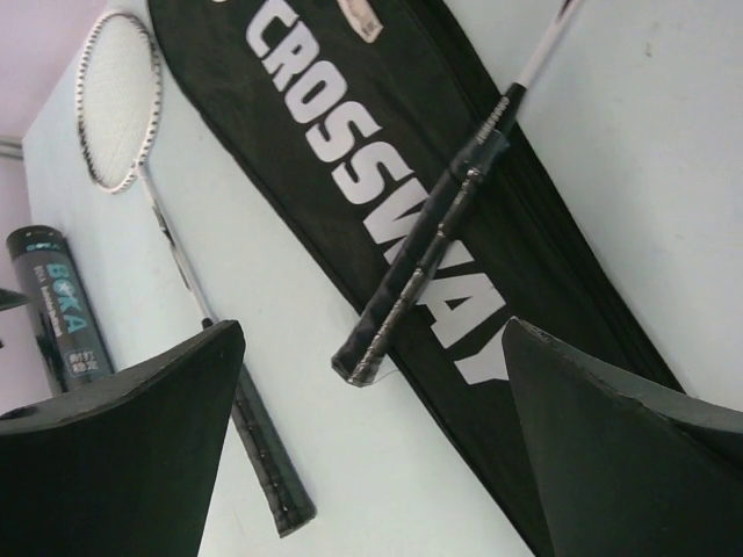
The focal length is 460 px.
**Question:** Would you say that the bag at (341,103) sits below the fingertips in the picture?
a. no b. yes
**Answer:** a

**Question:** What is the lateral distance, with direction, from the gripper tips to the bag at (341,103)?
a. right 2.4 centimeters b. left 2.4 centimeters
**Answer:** b

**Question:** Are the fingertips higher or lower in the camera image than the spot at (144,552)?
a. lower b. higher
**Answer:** b

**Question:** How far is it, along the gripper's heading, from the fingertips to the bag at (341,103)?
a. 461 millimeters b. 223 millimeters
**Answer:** b

